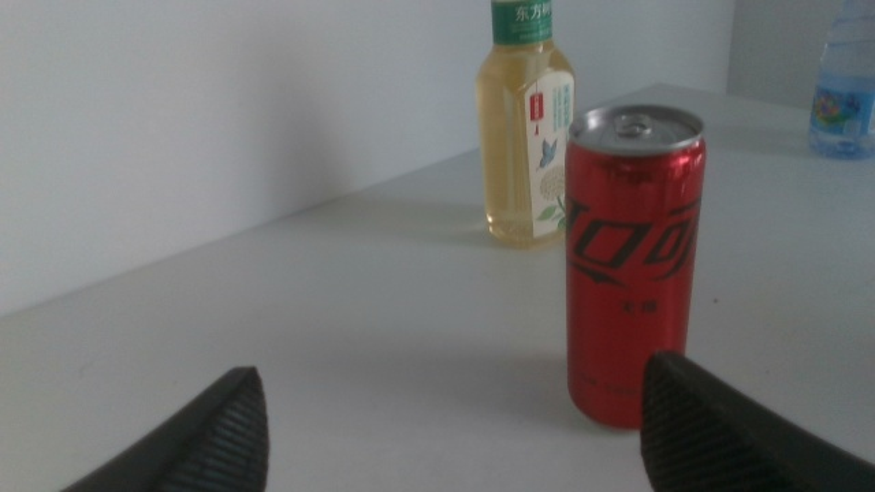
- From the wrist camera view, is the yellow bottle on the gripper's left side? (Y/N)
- N
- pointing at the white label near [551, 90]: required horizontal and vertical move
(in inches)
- Right 3.0 inches; up 0.7 inches
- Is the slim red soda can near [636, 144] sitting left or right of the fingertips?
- Right
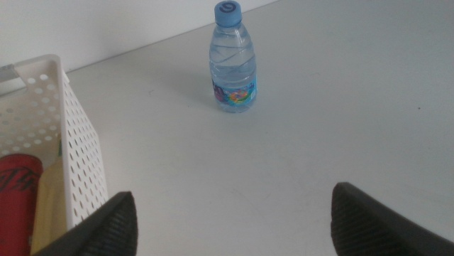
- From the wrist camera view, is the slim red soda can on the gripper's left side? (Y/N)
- Y
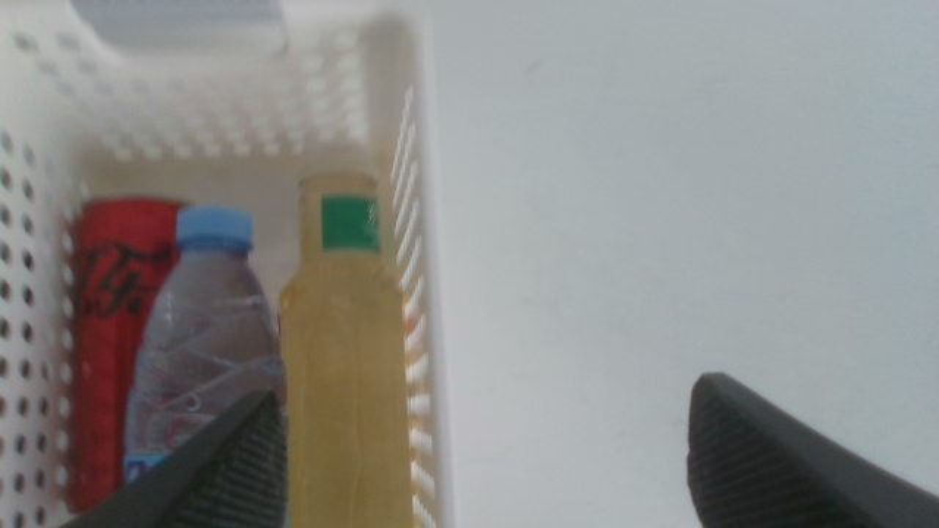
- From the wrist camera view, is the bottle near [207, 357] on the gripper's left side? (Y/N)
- Y
